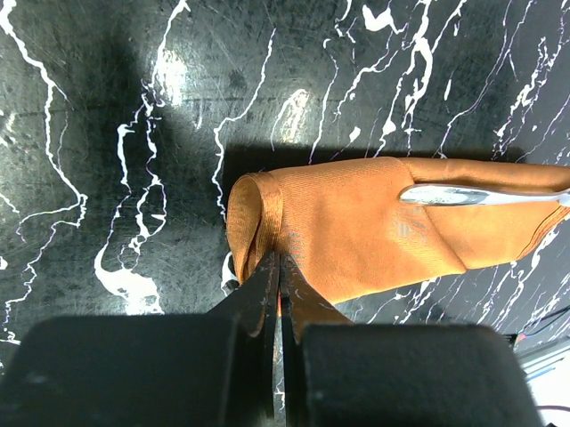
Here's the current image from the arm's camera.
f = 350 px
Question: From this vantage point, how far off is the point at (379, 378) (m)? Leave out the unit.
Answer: 0.030

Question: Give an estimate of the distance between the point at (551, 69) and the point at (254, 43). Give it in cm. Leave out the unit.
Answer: 19.8

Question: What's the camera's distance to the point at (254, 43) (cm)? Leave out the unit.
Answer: 12.3

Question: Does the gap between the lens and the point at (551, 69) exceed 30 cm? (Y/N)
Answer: N.

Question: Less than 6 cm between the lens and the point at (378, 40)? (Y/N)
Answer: N.

